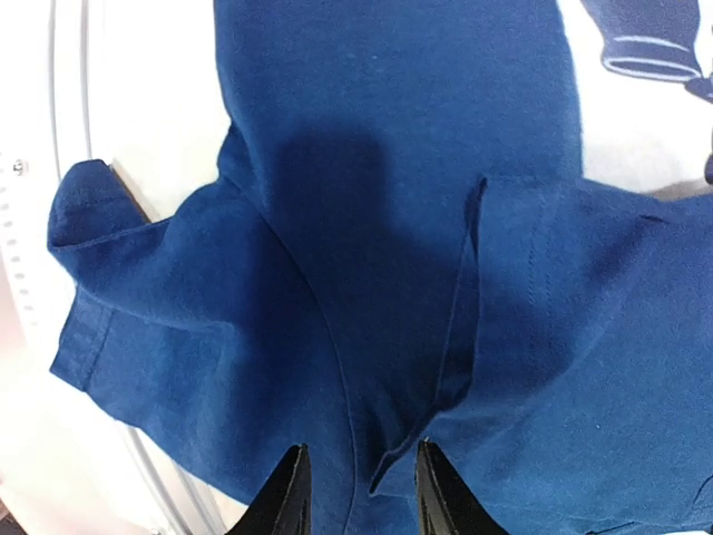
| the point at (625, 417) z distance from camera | 13 cm. |
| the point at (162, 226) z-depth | 13 cm. |
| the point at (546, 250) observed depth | 11 cm. |
